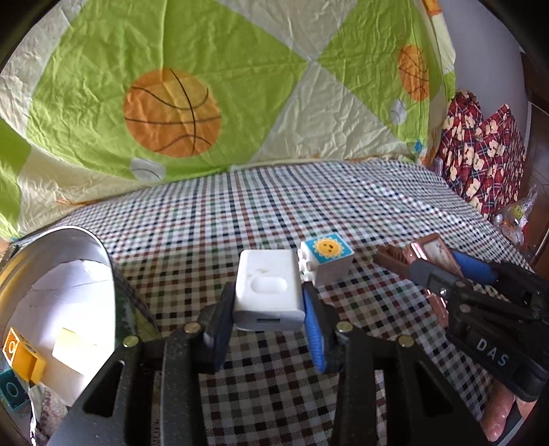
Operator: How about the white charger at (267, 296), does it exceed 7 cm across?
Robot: no
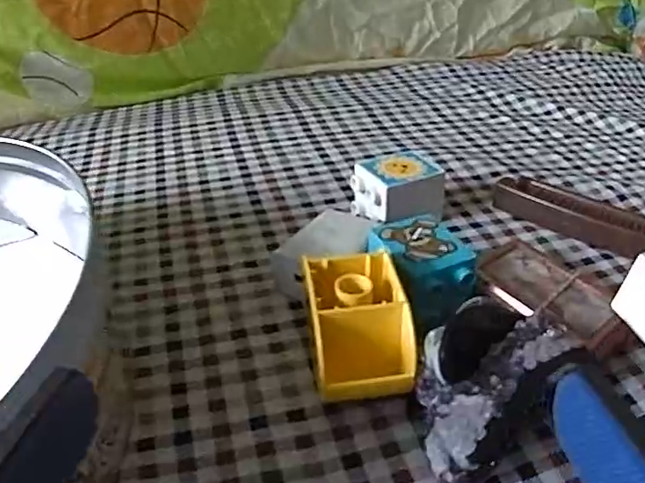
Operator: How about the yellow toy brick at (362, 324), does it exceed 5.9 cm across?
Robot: no
